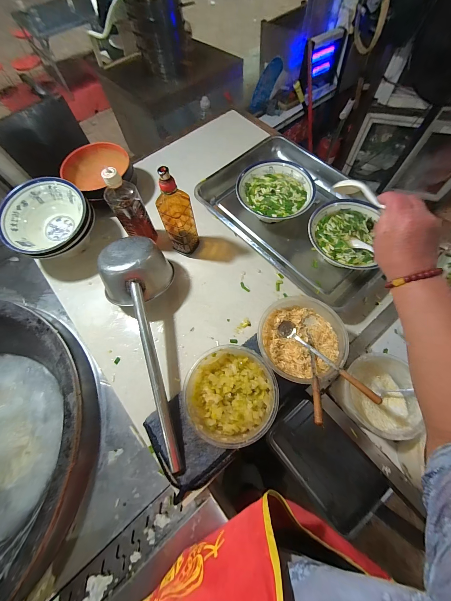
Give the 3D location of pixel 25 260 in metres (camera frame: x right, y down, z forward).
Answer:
(-0.622, -0.123, 0.726)

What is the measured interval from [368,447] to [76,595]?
0.585m

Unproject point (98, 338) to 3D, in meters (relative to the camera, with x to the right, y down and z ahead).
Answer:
(-0.297, 0.089, 0.547)

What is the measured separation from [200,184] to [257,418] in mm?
593

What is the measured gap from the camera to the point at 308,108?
1.397 meters

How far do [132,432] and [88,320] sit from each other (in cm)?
27.8

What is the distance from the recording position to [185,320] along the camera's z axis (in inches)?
21.72

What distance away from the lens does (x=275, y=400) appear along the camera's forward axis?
39.0 centimetres

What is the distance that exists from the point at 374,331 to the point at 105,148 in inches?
32.97

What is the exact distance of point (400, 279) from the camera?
317 mm

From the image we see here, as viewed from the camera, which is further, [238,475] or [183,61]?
[183,61]

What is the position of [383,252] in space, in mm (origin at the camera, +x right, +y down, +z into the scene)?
(227, -69, 336)

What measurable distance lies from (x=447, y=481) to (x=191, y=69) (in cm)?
205.4

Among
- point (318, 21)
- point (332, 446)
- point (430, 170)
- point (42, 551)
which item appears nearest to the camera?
point (42, 551)

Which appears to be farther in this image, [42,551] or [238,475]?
[238,475]

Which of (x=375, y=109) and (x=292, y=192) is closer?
(x=292, y=192)

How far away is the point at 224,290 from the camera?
58.1 cm

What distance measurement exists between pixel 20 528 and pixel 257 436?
59.5 centimetres

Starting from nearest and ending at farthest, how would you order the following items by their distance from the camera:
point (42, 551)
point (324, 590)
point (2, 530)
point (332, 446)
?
point (324, 590), point (42, 551), point (2, 530), point (332, 446)

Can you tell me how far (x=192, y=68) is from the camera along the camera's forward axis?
4.730ft

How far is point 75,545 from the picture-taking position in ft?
1.443

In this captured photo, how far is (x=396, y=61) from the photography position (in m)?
1.198

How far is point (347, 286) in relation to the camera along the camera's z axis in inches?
22.51
